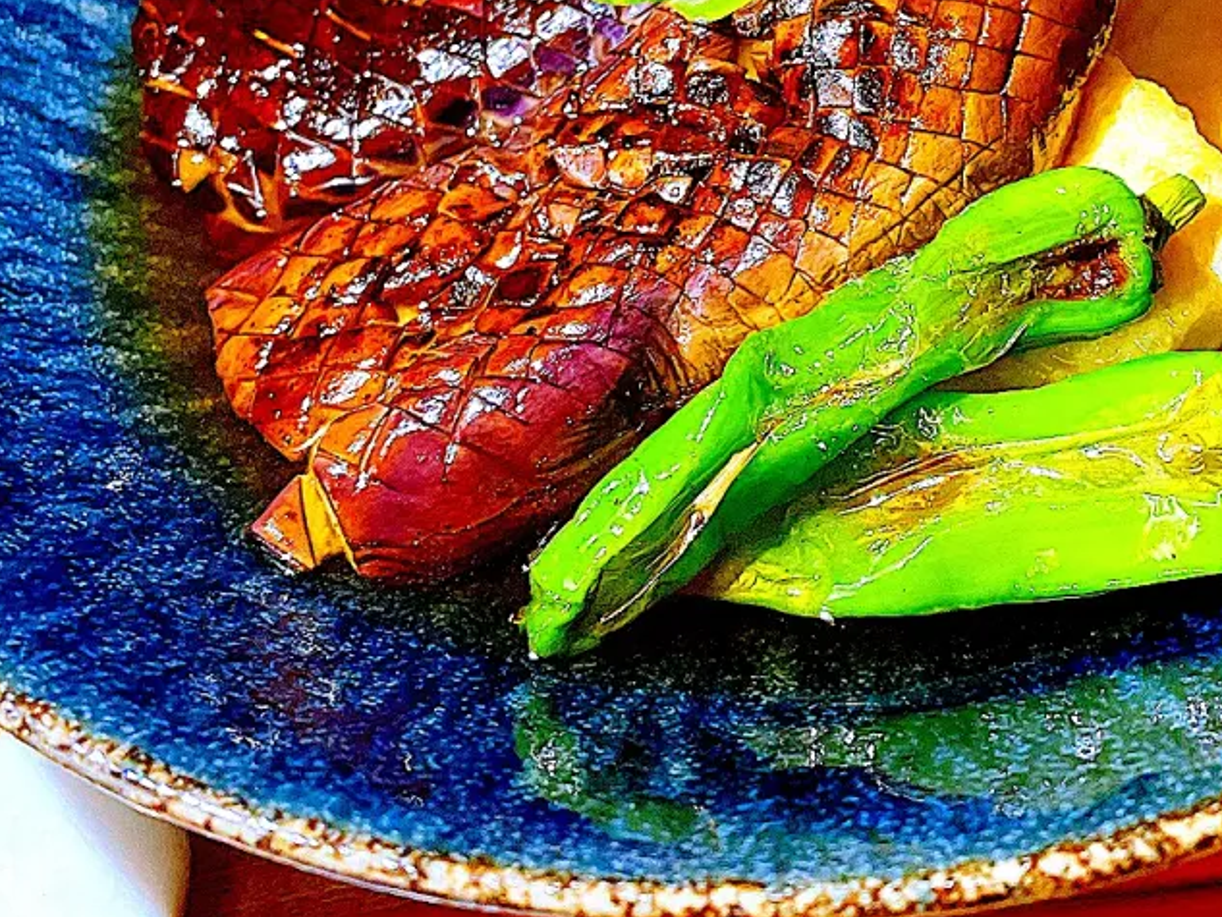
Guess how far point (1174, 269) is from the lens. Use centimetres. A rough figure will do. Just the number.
27
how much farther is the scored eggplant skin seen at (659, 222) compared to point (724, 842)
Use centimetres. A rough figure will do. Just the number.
3
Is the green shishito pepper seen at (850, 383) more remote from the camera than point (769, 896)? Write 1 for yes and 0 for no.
1
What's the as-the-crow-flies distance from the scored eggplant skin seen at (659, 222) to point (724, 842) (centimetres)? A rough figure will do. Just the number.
6
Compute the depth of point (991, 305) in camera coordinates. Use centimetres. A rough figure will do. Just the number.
26
